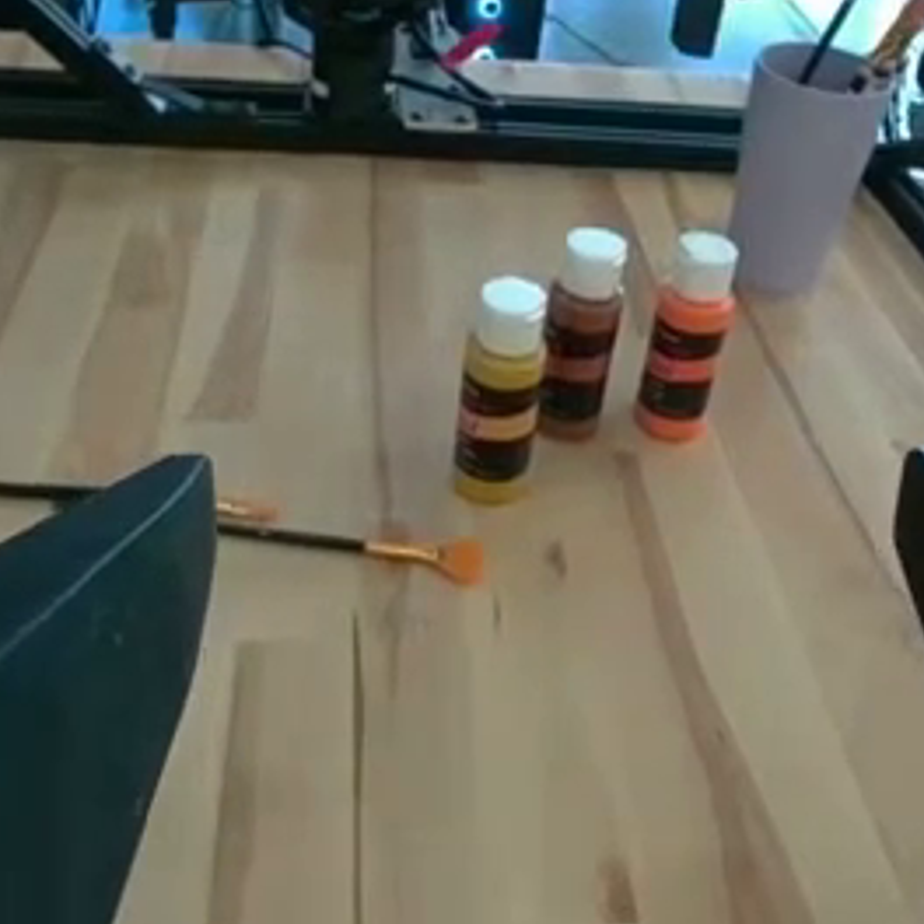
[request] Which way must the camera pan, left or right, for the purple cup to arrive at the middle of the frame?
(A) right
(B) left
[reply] (A)
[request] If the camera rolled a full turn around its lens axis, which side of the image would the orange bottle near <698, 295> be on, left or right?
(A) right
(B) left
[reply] (A)
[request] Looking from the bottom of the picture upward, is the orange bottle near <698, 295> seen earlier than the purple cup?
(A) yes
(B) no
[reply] (A)
